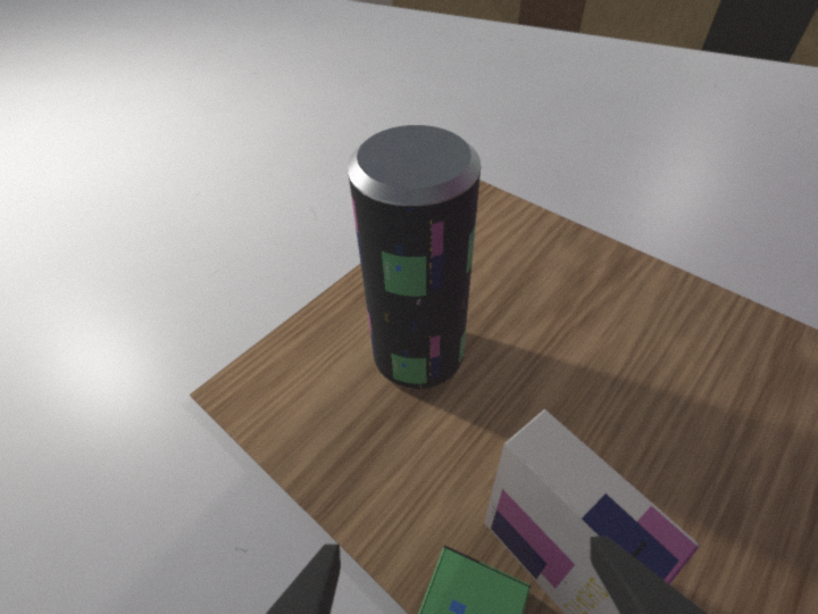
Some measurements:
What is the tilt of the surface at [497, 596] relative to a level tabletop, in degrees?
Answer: 0
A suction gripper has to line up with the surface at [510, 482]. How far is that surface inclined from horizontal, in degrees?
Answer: 90
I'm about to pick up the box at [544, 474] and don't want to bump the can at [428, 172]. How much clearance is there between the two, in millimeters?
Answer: 69
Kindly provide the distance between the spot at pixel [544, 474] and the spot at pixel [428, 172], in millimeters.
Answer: 114
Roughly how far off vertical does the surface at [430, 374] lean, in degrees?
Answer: 0
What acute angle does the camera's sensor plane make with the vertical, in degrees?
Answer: 49
